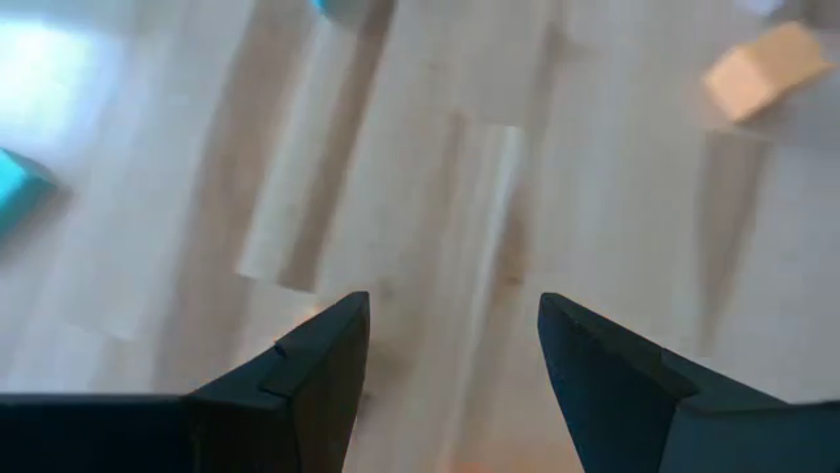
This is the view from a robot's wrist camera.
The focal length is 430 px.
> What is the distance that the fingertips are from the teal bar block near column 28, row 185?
273 mm
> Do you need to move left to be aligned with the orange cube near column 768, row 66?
No
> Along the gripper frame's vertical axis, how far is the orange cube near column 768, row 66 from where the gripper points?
Up by 65 mm
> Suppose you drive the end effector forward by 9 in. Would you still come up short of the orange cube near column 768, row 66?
No
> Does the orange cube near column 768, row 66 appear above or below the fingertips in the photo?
Above
